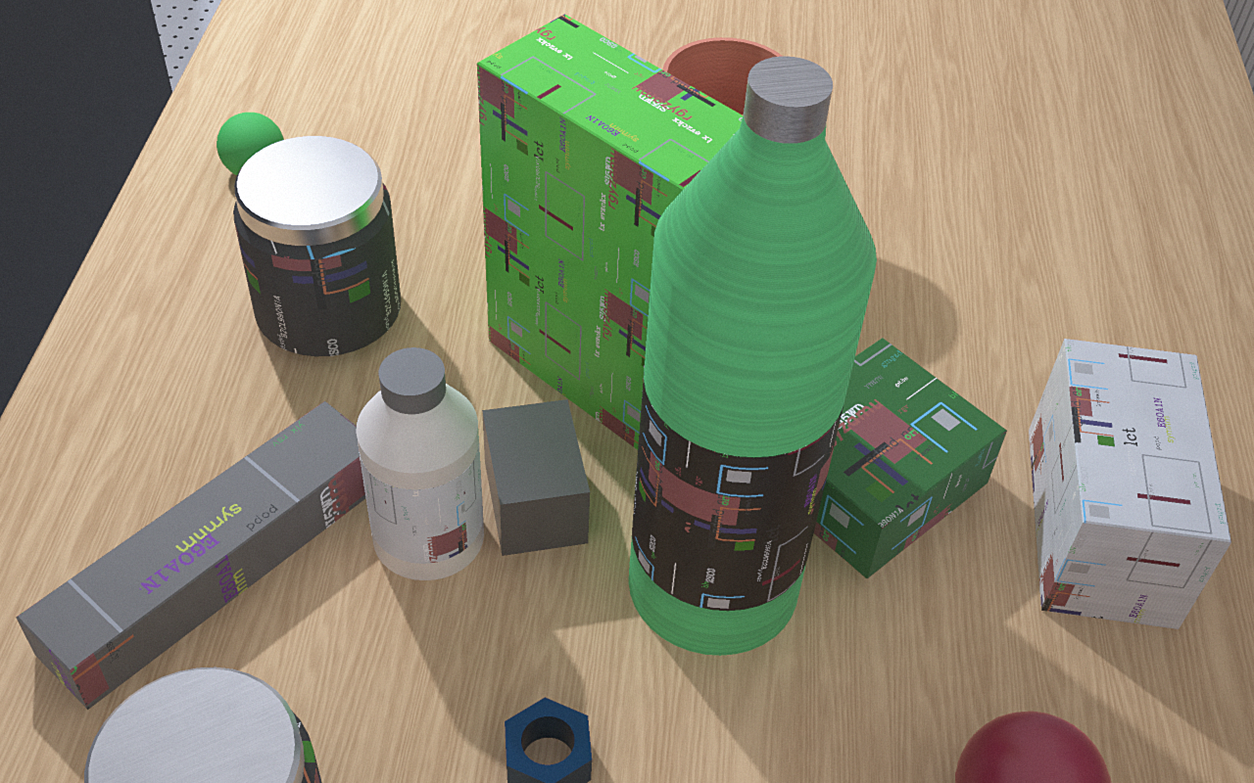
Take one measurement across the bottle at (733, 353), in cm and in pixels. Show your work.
Physical span: about 8.4 cm
Edges: (645, 347), (852, 363)
Span in pixels = sqrt((852 - 645)^2 + (363 - 347)^2) = 208 px
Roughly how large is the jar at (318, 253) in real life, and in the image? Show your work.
Physical span: about 12.4 cm
Edges: (301, 137), (333, 355)
Span in pixels = sqrt((333 - 301)^2 + (355 - 137)^2) = 220 px
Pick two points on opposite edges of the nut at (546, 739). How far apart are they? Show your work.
Physical span: about 3.8 cm
Edges: (506, 739), (590, 739)
Span in pixels = 590 - 506 = 84 px
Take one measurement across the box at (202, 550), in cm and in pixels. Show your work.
Physical span: about 5.4 cm
Edges: (172, 507), (235, 597)
Span in pixels = sqrt((235 - 172)^2 + (597 - 507)^2) = 110 px
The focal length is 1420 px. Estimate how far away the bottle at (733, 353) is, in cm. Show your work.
Depth = focal length * physical span / span in pixels = 1420 * 8.4 / 208 = 57.3 cm
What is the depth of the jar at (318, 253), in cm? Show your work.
Depth = focal length * physical span / span in pixels = 1420 * 12.4 / 220 = 80.0 cm
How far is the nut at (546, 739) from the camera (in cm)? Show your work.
Depth = focal length * physical span / span in pixels = 1420 * 3.8 / 84 = 64.2 cm
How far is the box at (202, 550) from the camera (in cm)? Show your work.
Depth = focal length * physical span / span in pixels = 1420 * 5.4 / 110 = 69.7 cm
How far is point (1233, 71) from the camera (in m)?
1.06
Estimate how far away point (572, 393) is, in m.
0.81
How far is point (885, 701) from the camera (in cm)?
69.0
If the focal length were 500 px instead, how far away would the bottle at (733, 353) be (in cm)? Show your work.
Depth = focal length * physical span / span in pixels = 500 * 8.4 / 208 = 20.2 cm
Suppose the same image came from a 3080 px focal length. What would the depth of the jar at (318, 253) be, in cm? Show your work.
Depth = focal length * physical span / span in pixels = 3080 * 12.4 / 220 = 173.6 cm
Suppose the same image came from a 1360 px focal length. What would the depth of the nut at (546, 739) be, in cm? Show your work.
Depth = focal length * physical span / span in pixels = 1360 * 3.8 / 84 = 61.5 cm
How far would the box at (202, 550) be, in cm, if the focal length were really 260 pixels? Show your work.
Depth = focal length * physical span / span in pixels = 260 * 5.4 / 110 = 12.8 cm
